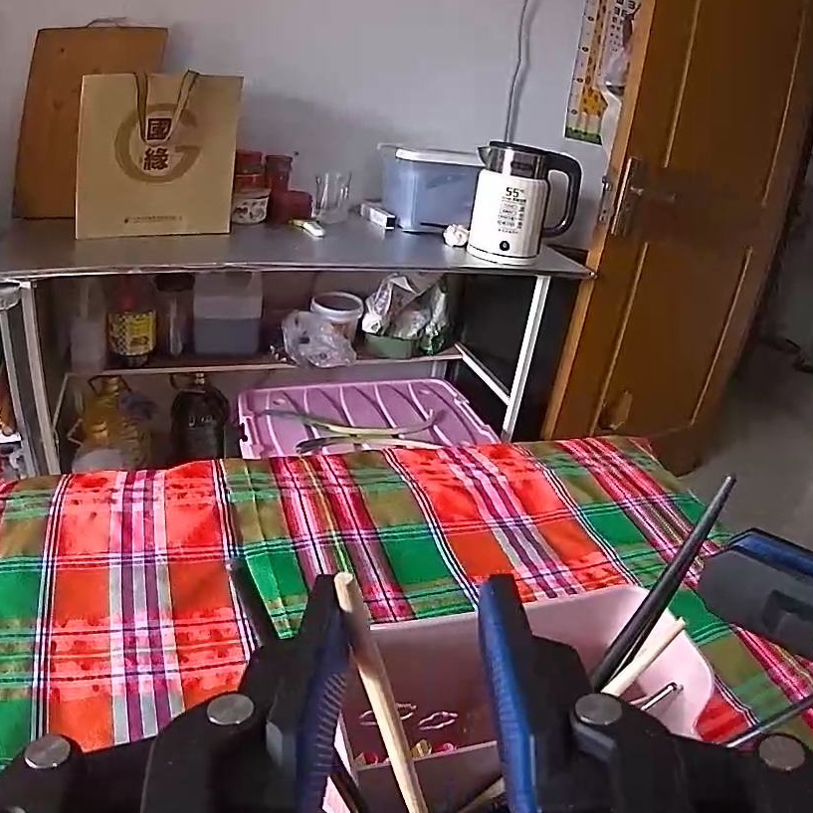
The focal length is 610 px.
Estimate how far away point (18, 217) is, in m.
1.086
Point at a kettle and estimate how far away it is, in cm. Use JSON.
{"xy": [512, 185], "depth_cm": 110.2}
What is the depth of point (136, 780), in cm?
6.7
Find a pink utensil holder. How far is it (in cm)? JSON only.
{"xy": [435, 661], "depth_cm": 23.1}
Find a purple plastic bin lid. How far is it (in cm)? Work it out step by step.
Position in the image: (429, 405)
Edge pixels: (241, 423), (470, 410)
Apparent span = √((470 − 241)² + (423 − 410)²) = 229 px
Actual span ≈ 53.5 cm
Distance from the camera = focal length × actual span ÷ apparent span = 610 × 53.5 ÷ 229 = 142.5 cm
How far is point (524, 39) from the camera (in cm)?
135.9
